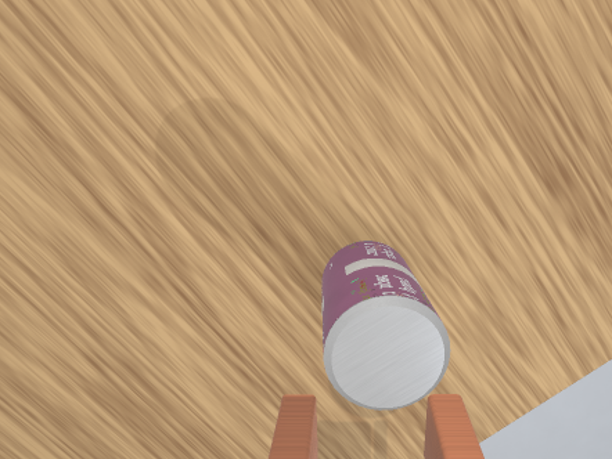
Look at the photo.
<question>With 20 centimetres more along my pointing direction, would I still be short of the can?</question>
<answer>nope</answer>
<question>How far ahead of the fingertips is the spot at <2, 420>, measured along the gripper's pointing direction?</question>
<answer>around 20.4 centimetres</answer>
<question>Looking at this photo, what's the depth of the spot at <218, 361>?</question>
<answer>around 37.5 centimetres</answer>
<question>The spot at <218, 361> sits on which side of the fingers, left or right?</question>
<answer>left</answer>
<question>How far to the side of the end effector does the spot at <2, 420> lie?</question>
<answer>28.0 centimetres left</answer>
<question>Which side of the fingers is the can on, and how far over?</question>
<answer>0.9 centimetres right</answer>
